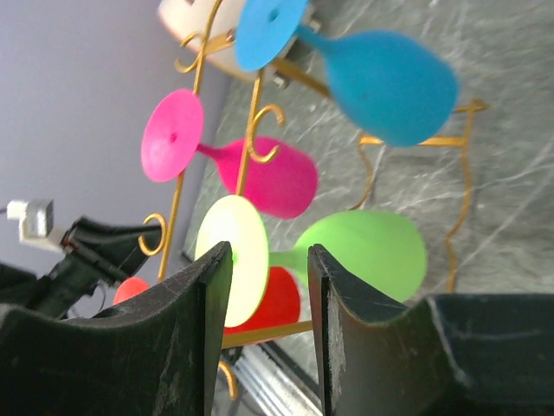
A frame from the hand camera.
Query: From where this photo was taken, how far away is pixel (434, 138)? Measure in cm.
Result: 46.0
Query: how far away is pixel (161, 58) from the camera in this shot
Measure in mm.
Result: 783
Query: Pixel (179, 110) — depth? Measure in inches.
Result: 10.3
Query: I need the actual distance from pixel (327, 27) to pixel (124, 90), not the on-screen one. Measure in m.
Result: 0.463
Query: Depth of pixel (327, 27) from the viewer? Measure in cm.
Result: 64.4
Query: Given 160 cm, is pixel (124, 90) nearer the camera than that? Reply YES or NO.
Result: YES
